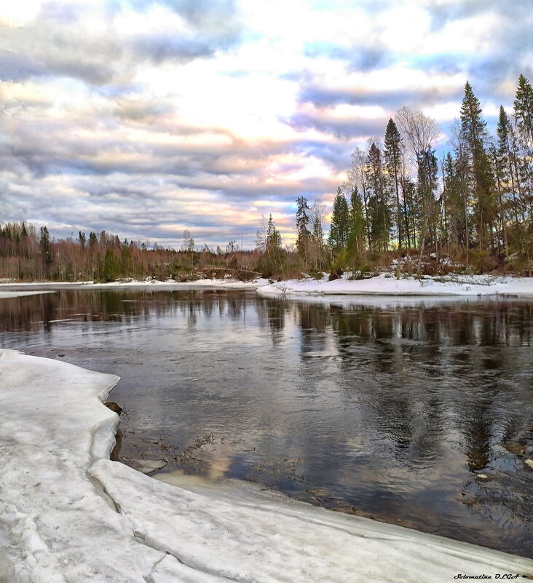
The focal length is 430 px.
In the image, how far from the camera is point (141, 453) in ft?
22.4

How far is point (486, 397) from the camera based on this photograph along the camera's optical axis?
361 inches

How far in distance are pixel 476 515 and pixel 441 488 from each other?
0.62 m

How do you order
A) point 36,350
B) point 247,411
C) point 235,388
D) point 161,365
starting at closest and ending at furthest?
point 247,411 < point 235,388 < point 161,365 < point 36,350

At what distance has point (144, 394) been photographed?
10.2m

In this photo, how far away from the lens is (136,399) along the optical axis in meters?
9.79

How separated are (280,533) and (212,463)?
2400mm

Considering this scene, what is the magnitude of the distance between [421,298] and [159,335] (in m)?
24.1

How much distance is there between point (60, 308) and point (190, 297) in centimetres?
1577

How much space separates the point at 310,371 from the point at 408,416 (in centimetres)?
414

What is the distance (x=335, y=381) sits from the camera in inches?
432

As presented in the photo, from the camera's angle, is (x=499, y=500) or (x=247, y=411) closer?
(x=499, y=500)

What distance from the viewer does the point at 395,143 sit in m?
61.3

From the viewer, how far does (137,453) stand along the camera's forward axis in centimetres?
683

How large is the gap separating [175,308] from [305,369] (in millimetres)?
23126

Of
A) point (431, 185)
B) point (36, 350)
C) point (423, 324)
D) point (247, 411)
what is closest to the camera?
point (247, 411)

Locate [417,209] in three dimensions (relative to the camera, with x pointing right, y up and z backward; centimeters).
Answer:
(2124, 1156, -6100)

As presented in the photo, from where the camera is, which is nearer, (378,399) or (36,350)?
(378,399)

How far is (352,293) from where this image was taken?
4578 centimetres

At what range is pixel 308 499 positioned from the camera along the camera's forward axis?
5332 millimetres

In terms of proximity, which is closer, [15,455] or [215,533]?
[215,533]

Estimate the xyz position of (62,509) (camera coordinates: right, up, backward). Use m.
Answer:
(-2.05, -2.20, -4.37)

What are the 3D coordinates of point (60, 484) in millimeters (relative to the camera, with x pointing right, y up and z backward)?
(-2377, -2230, -5016)
